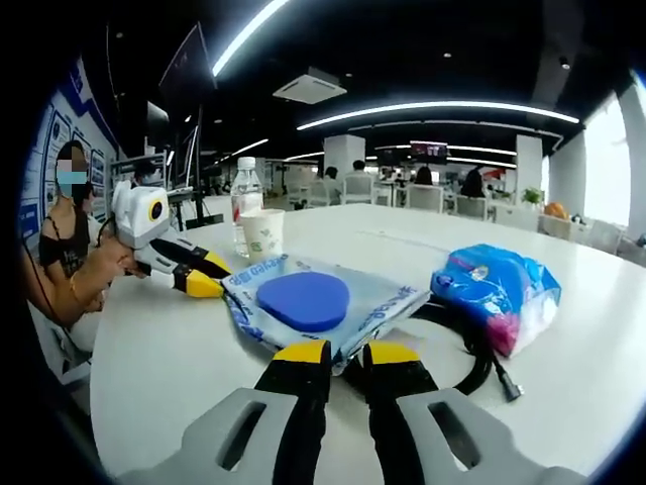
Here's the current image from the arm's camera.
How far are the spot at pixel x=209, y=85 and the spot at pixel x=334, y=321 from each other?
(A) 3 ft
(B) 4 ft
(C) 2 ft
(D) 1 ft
(A)
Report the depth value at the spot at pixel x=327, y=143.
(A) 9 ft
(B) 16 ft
(B)
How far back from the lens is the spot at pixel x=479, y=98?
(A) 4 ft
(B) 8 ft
(B)
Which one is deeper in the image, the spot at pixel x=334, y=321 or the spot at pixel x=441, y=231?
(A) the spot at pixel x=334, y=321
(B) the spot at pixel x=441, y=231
(B)
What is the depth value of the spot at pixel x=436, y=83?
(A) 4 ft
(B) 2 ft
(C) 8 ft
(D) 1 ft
(C)
